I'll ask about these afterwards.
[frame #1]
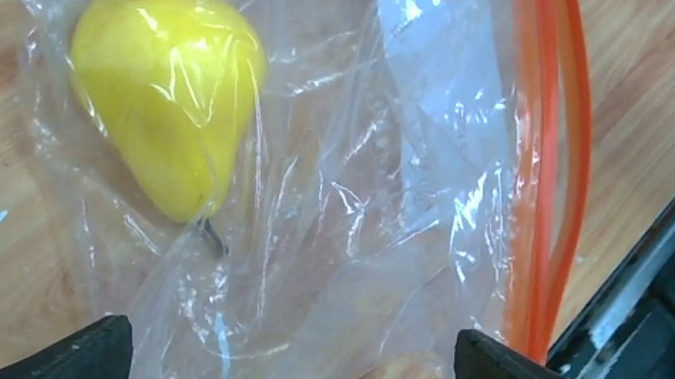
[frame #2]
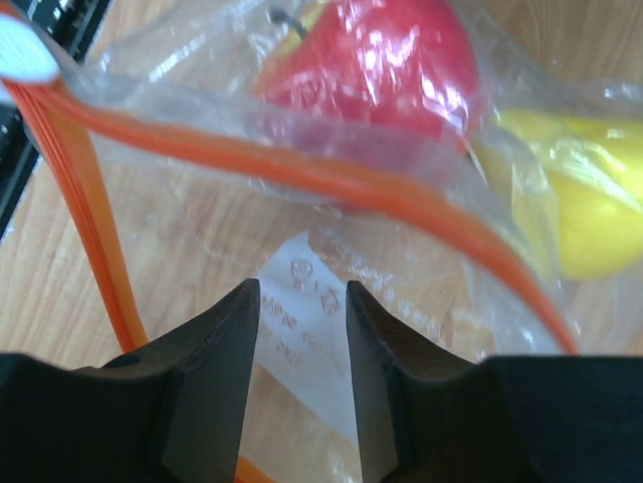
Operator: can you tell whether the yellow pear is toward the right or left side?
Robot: right
